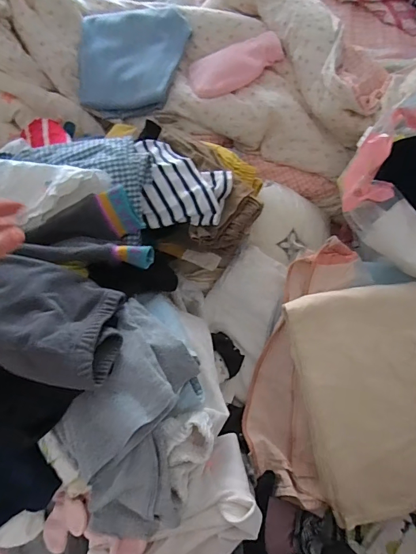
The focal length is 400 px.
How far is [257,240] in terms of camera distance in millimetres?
722

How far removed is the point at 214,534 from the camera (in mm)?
487

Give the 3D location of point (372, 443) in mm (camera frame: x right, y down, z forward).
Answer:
(243, 246, 586)

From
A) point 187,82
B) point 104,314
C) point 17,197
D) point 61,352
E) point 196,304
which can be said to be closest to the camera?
point 61,352

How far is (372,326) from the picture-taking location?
0.580 m

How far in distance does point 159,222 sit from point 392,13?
0.869 m

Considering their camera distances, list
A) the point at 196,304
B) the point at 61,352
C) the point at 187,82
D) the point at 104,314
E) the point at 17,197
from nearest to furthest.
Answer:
the point at 61,352, the point at 104,314, the point at 17,197, the point at 196,304, the point at 187,82

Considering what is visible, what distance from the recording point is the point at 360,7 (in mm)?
1023

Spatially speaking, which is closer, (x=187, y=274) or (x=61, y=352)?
(x=61, y=352)

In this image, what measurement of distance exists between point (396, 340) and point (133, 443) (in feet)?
1.278

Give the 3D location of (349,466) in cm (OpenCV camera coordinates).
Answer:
(20.9, 28.1, 58.6)

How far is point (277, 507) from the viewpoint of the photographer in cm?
60.6

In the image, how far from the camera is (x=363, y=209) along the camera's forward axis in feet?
2.024

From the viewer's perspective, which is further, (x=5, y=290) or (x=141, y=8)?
(x=141, y=8)

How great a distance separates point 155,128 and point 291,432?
1.814 feet

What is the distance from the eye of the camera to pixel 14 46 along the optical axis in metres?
0.743

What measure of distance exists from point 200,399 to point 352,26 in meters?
1.010

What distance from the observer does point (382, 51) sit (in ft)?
3.206

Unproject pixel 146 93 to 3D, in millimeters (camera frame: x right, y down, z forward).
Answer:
(-119, -357, 768)

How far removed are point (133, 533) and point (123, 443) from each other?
0.138 m

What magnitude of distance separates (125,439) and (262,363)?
0.271m

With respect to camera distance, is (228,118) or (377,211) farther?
(228,118)

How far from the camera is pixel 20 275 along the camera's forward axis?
0.500 m
